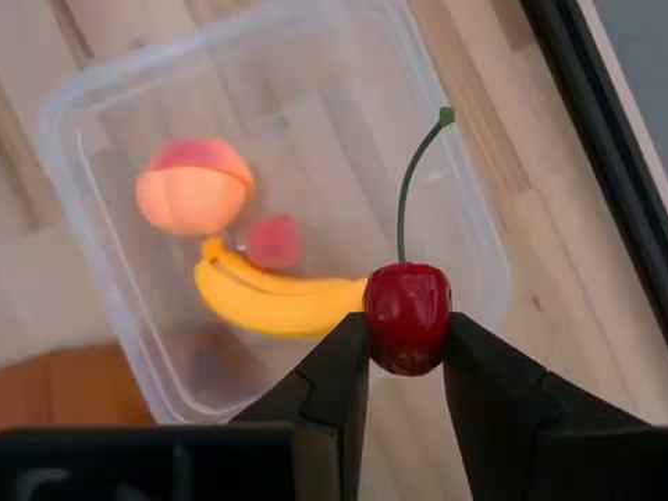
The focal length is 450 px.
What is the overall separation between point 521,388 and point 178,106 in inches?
10.18

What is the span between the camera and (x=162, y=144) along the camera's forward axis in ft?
0.89

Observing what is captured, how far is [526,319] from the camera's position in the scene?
264 millimetres

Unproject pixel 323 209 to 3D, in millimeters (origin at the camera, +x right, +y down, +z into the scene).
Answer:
(-6, -24, 266)

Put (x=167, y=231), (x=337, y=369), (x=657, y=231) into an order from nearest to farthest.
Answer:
(x=337, y=369), (x=167, y=231), (x=657, y=231)

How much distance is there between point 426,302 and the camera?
9.8 cm

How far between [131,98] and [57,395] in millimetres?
174

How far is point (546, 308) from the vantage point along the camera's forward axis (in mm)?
263

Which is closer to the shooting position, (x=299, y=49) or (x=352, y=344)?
(x=352, y=344)

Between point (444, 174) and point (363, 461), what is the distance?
0.587 ft

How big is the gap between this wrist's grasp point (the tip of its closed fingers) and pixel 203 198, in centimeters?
15.0

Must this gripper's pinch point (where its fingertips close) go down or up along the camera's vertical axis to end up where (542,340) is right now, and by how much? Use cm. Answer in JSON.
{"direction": "down", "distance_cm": 3.5}

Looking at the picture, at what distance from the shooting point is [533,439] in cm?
6.0

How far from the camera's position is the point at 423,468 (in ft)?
0.88

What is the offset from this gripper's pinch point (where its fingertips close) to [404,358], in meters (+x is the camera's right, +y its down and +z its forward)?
(-0.004, 0.004, -0.010)

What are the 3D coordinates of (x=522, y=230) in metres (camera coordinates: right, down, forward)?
(0.114, -0.012, 0.263)

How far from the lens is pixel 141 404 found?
0.25m

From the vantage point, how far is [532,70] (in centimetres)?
26.5

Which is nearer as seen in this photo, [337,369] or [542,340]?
[337,369]

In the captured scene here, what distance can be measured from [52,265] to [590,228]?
32.1 cm

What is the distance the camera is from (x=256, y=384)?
0.27 m

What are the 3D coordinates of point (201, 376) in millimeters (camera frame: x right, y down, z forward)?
(-77, 73, 267)

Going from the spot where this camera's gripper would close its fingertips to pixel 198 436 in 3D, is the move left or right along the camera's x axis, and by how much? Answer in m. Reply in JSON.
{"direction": "left", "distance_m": 0.030}

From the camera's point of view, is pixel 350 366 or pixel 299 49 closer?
pixel 350 366

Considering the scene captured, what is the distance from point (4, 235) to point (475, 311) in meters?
0.28

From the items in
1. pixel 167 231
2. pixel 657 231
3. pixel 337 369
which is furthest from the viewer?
pixel 657 231

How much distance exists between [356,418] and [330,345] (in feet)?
0.05
